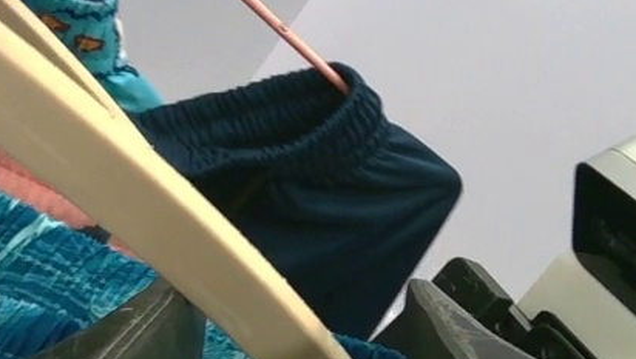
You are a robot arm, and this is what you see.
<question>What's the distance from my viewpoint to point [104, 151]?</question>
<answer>I'd say 9.3 cm.</answer>
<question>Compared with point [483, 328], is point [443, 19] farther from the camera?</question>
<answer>Yep.</answer>
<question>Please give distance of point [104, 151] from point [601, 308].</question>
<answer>About 15.8 cm, straight-line.</answer>
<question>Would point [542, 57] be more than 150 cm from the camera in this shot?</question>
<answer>Nope.</answer>
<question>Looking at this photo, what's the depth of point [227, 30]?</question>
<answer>Somewhere near 89.8 cm.</answer>
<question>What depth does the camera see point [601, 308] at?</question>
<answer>Its depth is about 19.5 cm.</answer>
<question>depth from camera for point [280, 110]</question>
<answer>Close to 30.9 cm.</answer>
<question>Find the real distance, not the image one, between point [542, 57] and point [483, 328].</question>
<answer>I get 79.0 cm.</answer>
